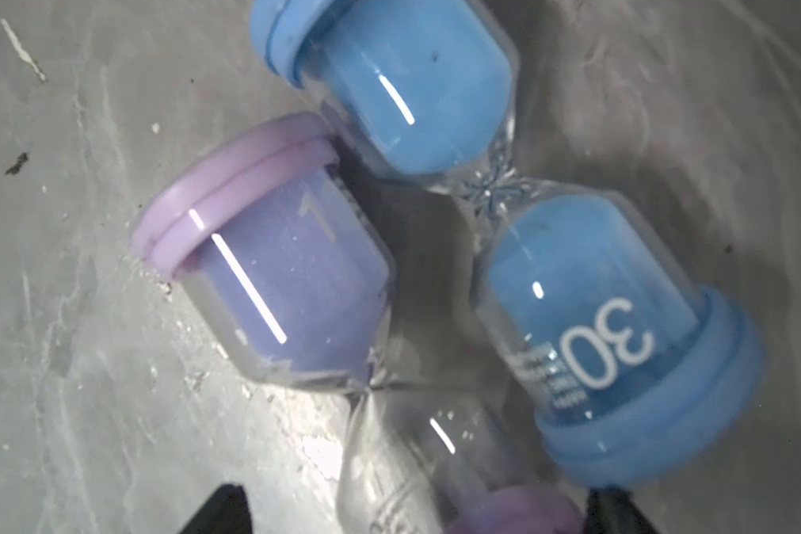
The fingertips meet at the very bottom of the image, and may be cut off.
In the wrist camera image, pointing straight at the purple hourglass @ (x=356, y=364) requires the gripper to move up.
